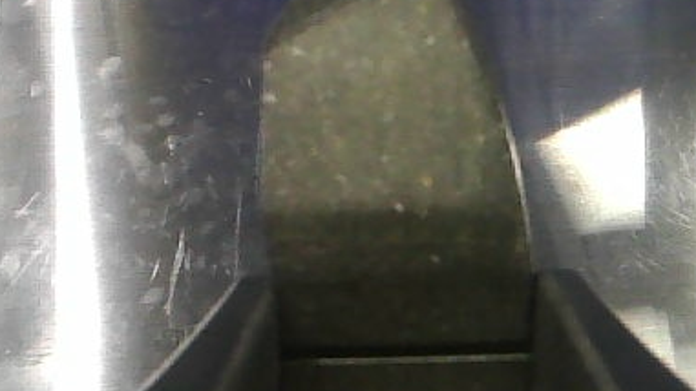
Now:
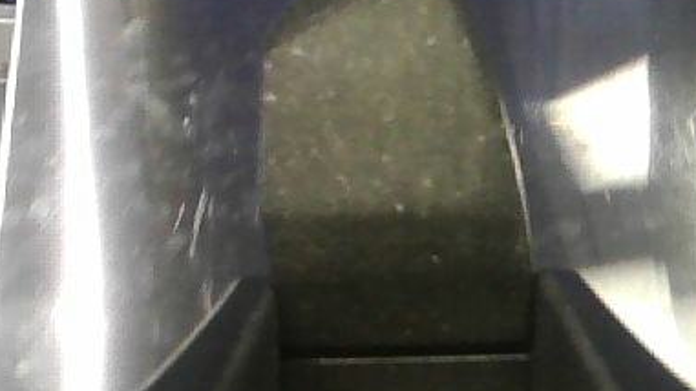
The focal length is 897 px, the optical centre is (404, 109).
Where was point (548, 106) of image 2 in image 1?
[543, 144]
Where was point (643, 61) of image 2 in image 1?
[637, 94]
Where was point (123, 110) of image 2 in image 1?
[98, 155]
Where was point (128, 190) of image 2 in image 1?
[103, 242]
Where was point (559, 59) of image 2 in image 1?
[549, 94]
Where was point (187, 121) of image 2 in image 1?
[164, 166]
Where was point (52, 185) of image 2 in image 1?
[22, 238]
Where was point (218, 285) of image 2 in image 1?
hidden
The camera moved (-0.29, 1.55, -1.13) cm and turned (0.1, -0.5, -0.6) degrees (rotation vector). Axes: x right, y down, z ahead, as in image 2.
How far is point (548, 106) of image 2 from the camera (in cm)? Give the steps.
Match in image 1: (543, 144)
Lens distortion: small
With the camera's turn undone = (543, 144) rotated by (-0.1, 0.5, 0.6) degrees = (551, 147)
Parallax in y = 147 - 106 = 41 px
Pixels from centre = 147 - 109 = 38 px
Depth = (focal length * move down - pixels from centre * move ahead) / parallax = (897 * 1.55 - 38 * (-1.13)) / 41 = (1390.35 - (-42.94)) / 41 = 1433.29 / 41 = 35.0 cm
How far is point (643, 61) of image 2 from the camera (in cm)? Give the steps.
Match in image 1: (637, 94)
Lens distortion: small
With the camera's turn undone = (637, 94) rotated by (-0.1, 0.5, 0.6) degrees = (646, 98)
Parallax in y = 98 - 61 = 37 px
Pixels from centre = 98 - 109 = -11 px
Depth = (focal length * move down - pixels from centre * move ahead) / parallax = (897 * 1.55 - (-11) * (-1.13)) / 37 = (1390.35 - 12.43) / 37 = 1377.92 / 37 = 37.2 cm
